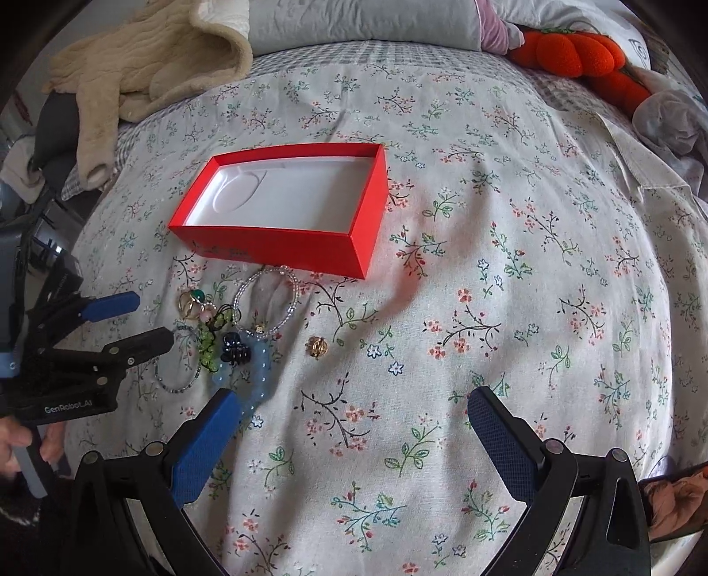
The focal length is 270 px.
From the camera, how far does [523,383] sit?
16.1 centimetres

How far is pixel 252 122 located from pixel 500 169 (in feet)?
1.242

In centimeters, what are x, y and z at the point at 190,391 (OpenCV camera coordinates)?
(-13.8, 6.7, 19.2)

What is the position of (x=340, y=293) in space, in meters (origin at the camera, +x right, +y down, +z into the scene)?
(-0.011, -0.013, 0.198)

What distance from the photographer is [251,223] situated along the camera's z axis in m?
0.201

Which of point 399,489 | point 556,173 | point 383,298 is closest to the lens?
point 399,489

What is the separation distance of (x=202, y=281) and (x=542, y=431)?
0.315 meters

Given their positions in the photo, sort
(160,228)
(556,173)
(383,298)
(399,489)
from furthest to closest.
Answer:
(160,228), (556,173), (383,298), (399,489)

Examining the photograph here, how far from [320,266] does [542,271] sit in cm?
18.5

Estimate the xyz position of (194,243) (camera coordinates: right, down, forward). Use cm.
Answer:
(-15.0, -6.4, 21.8)

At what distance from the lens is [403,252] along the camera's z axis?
21.4cm

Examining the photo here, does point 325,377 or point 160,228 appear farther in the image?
point 160,228

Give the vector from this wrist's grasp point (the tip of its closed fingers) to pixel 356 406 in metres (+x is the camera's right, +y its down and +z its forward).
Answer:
(0.000, 0.025, 0.041)

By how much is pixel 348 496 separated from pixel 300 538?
46 mm

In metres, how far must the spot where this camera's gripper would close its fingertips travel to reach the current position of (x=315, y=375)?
0.060

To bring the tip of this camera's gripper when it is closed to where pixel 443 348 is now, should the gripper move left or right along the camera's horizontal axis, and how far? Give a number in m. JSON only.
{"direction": "right", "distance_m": 0.060}

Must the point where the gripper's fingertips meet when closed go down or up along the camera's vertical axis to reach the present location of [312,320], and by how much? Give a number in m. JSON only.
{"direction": "up", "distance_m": 0.031}

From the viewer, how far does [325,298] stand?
0.652 feet

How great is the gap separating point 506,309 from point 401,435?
12.0 cm

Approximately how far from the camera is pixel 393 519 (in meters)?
0.136

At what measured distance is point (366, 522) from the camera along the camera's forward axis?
13.5 centimetres

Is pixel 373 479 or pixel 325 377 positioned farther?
pixel 325 377

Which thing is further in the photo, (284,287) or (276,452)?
(284,287)

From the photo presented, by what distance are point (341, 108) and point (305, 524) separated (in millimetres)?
469

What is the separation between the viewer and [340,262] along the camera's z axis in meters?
0.186

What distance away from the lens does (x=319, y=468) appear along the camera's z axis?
0.152 m

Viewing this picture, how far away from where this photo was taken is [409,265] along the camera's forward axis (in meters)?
0.207
